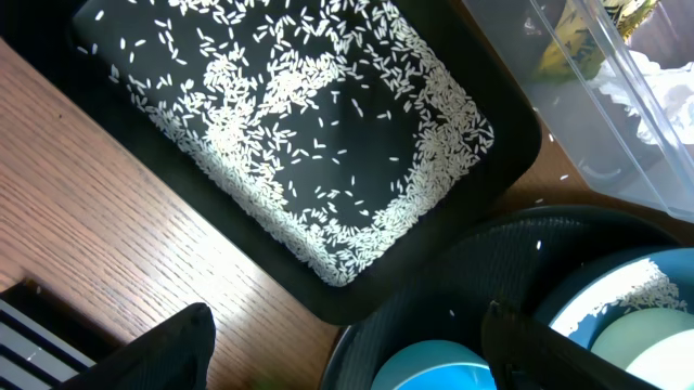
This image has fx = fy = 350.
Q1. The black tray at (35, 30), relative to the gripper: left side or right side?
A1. left

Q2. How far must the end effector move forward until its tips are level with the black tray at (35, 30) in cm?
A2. 14.3

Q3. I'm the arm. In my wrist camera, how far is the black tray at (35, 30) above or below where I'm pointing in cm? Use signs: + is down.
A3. -6.9

